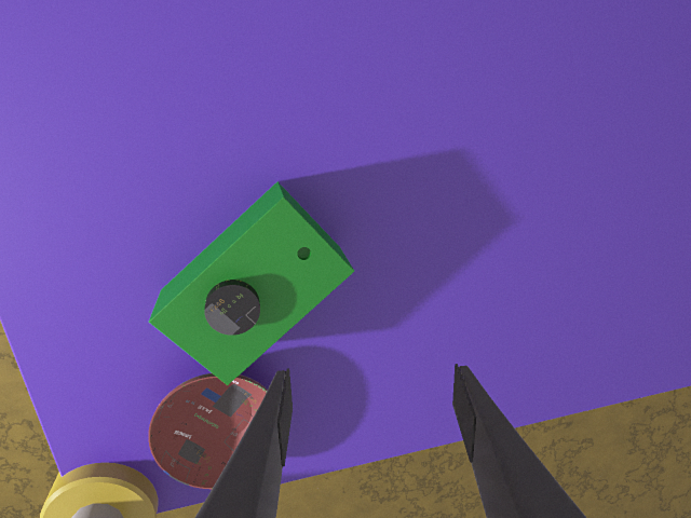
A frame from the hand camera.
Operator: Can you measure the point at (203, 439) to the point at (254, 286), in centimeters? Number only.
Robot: 17.4
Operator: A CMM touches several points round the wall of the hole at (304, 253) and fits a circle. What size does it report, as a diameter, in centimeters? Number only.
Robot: 0.9
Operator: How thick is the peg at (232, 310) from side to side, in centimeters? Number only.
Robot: 3.6
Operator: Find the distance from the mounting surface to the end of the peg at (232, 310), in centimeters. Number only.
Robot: 1.0
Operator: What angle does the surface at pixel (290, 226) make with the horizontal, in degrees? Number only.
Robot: 0
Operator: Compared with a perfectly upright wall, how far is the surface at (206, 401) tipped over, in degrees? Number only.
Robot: 90
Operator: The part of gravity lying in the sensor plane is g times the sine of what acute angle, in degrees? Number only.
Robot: 21
